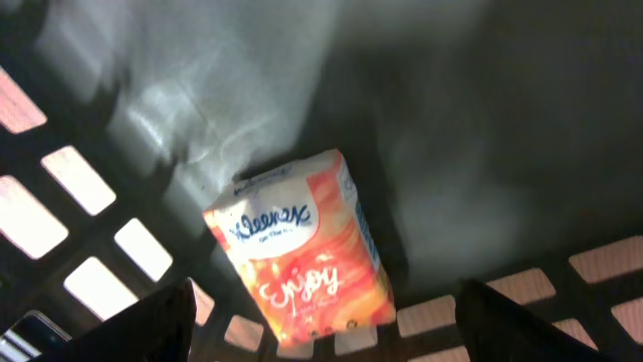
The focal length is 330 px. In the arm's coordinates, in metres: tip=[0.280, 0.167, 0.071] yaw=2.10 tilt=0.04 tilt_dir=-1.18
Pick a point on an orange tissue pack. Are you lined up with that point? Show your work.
Orange tissue pack: pixel (286, 222)
Where the gripper would land: (323, 247)
Gap right in the image ≈ -0.013 m
Gap up in the image ≈ 0.010 m
Image right, in the arm's axes = (cos(yaw), sin(yaw)) = (cos(2.10), sin(2.10)) = (-0.505, 0.863)
Image up, in the arm's axes = (-sin(yaw), cos(yaw)) = (-0.863, -0.505)
Move = gap right × image right + gap up × image up = -0.013 × (-0.505, 0.863) + 0.010 × (-0.863, -0.505) = (-0.002, -0.016) m
New position = tip + move = (0.280, 0.167) + (-0.002, -0.016) = (0.278, 0.151) m
Length of the move = √((-0.002)² + (-0.016)²) = 0.016 m
Lined up (within 0.02 m)? 0.016 < 0.02, so yes
